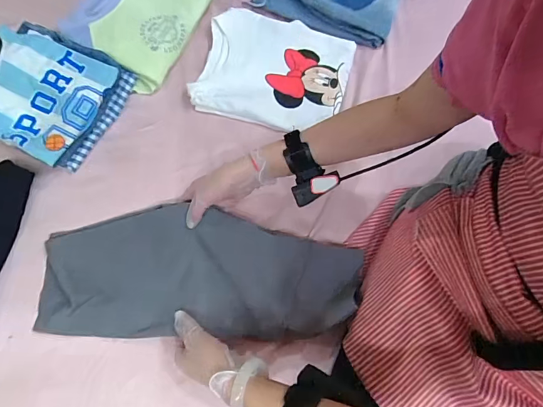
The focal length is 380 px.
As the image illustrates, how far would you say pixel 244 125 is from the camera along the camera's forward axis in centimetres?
64.8

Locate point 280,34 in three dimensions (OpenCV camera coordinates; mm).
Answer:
(18, -311, 697)

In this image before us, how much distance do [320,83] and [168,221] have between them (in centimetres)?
34.8

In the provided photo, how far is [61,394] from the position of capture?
0.516 metres

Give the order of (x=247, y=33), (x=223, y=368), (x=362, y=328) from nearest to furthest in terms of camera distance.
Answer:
(x=223, y=368) → (x=362, y=328) → (x=247, y=33)

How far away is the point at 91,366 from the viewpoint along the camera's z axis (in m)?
0.524

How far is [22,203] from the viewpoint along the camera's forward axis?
23.31 inches

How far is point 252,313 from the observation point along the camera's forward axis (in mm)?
540

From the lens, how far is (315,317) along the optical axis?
1.756 ft

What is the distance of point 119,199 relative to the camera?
2.023ft

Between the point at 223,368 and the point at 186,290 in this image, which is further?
the point at 186,290

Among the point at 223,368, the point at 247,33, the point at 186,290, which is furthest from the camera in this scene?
the point at 247,33

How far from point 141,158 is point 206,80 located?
17.4 cm

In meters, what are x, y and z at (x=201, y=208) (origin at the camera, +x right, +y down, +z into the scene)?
(-0.099, 0.008, 0.547)

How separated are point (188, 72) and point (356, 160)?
35.9 cm

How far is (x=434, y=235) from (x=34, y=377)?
557mm

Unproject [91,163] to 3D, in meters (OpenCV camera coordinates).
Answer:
(-0.287, -0.064, 0.619)

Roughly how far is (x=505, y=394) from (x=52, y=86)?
2.457 ft

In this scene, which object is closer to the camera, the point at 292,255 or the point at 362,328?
the point at 362,328

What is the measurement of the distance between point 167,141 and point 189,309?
0.923ft

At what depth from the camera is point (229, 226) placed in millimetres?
569

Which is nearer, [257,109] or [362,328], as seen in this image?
[362,328]

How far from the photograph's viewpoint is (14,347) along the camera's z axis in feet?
1.728
